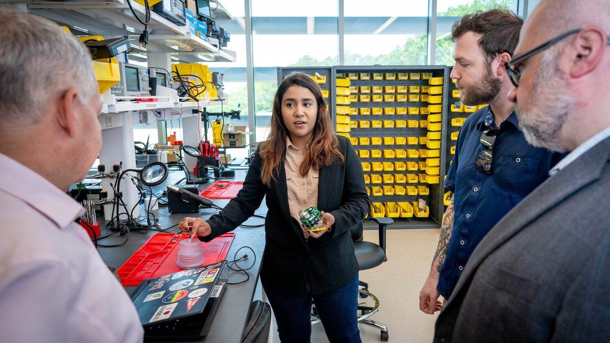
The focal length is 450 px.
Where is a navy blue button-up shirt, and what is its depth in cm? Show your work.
Pixel: (488, 188)
Opposite edges: (440, 293), (515, 115)
Size in the image = √((515 − 440)² + (293 − 115)²) = 193 px
Real size ≈ 53.6 cm
Depth = focal length × real size / size in the image = 450 × 53.6 / 193 = 125.0 cm
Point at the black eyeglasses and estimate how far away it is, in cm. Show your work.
Pixel: (487, 152)
Opposite edges: (482, 172), (490, 129)
Size in the image = √((490 − 482)² + (172 − 129)²) = 44 px
Real size ≈ 12.4 cm
Depth = focal length × real size / size in the image = 450 × 12.4 / 44 = 126.8 cm
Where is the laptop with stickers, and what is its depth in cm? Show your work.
Pixel: (180, 302)
Opposite edges: (141, 322), (225, 281)
Size in the image = √((225 − 141)² + (322 − 281)²) = 93 px
Real size ≈ 23.6 cm
Depth = focal length × real size / size in the image = 450 × 23.6 / 93 = 114.2 cm
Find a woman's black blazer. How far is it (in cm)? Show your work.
Pixel: (288, 234)
Opposite edges: (202, 240), (368, 209)
Size in the image = √((368 − 202)² + (240 − 209)²) = 169 px
Real size ≈ 54.7 cm
Depth = focal length × real size / size in the image = 450 × 54.7 / 169 = 145.7 cm
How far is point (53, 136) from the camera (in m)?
0.713
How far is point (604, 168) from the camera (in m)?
0.715
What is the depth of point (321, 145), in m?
1.478
